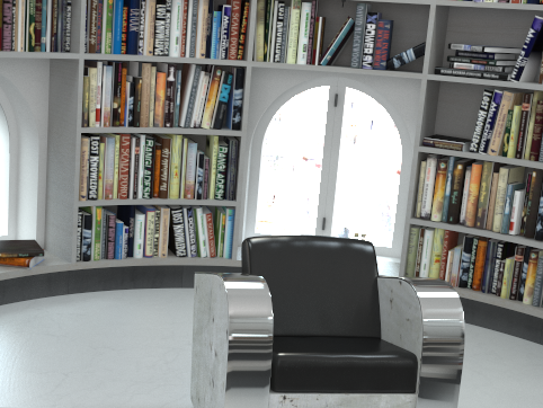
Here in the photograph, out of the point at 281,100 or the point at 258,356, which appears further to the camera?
the point at 281,100

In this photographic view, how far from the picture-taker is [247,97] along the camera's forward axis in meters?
5.48

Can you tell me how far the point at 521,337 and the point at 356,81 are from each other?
173 centimetres

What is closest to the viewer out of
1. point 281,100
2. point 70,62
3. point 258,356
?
point 258,356

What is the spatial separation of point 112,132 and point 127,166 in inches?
8.6

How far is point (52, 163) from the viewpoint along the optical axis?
5391 mm

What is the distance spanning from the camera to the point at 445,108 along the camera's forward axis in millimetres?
5663

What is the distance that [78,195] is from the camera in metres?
5.22

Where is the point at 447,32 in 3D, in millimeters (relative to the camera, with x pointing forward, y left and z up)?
(5598, -949, 930)

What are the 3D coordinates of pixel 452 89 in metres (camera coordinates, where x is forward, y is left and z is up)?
(5.63, -0.98, 0.62)

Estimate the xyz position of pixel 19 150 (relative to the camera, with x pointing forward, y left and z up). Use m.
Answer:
(5.50, 1.41, 0.30)

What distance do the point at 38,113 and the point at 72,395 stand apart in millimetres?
1960

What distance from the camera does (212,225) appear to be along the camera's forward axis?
18.5ft

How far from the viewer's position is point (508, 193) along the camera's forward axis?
206 inches

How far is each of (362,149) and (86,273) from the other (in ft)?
86.0

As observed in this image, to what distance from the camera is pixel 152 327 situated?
16.0 ft

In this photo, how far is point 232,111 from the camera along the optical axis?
553 centimetres

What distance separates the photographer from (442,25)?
5487 mm

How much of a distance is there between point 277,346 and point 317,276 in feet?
1.41

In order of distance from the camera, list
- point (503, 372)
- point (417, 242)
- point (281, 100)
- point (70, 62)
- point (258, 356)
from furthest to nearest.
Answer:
point (281, 100)
point (417, 242)
point (70, 62)
point (503, 372)
point (258, 356)

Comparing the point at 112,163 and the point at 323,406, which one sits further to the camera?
the point at 112,163

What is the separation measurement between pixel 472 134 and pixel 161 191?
1729 mm

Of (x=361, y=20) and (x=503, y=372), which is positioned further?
(x=361, y=20)
